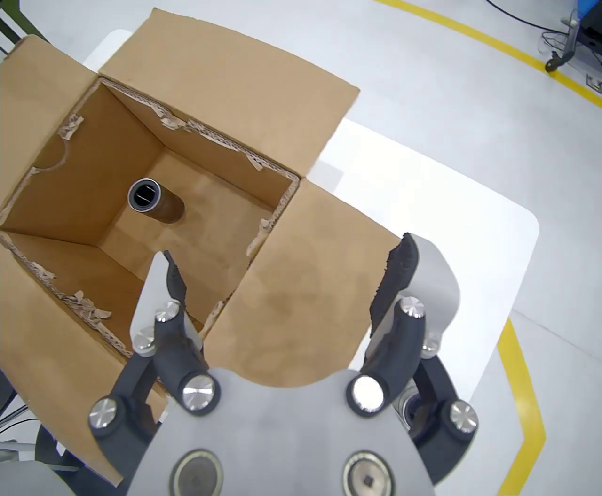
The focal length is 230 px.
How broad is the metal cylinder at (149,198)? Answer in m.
Approximately 0.048 m.
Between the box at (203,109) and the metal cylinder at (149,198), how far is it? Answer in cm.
Close to 18.7 cm.
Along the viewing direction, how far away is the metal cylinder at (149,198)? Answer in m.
I'd estimate 0.347 m.
